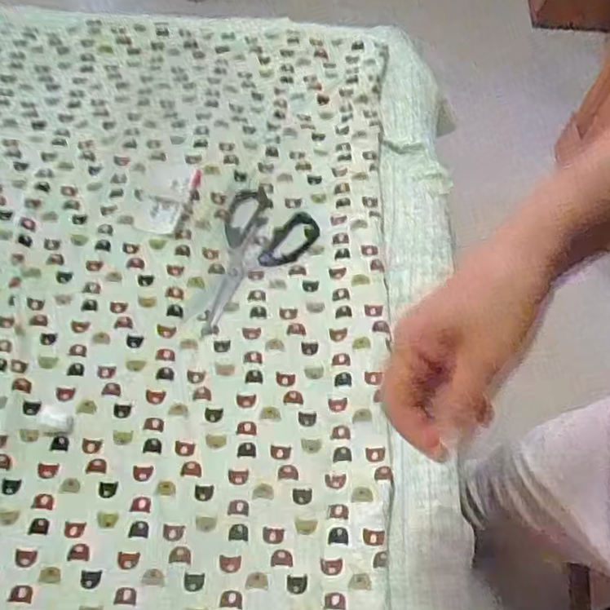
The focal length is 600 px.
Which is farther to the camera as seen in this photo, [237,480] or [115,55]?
[115,55]

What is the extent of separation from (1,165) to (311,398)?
0.45 m

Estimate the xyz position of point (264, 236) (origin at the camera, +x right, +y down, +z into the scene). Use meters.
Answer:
(-0.045, -0.076, 0.670)

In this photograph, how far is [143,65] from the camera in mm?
781

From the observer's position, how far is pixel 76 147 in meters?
0.71

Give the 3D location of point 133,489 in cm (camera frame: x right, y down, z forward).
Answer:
(-15.2, 16.3, 53.4)

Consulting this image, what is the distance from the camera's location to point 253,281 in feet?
2.11

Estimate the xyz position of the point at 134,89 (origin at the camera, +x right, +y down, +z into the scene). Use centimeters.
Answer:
(-21.5, -27.3, 76.3)

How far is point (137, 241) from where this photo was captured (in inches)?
25.57

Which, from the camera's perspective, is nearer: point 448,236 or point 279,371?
point 279,371

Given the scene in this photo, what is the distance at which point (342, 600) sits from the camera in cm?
49.6

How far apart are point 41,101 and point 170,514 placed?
1.748ft

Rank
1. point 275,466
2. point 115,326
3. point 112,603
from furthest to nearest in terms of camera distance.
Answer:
point 115,326 → point 275,466 → point 112,603

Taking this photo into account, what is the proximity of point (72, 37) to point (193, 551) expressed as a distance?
0.67 metres

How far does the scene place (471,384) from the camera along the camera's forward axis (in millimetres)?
296

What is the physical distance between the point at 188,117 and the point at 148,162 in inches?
3.38

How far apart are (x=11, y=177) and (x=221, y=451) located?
0.40m

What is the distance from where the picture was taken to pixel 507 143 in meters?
1.73

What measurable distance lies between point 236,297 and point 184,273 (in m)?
0.06

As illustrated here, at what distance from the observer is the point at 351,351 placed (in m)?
0.60

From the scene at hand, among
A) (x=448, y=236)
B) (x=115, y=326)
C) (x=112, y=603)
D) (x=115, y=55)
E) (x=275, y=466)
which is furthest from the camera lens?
(x=115, y=55)

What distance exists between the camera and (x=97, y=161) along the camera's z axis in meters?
0.70

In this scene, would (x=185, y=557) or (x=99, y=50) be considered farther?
(x=99, y=50)
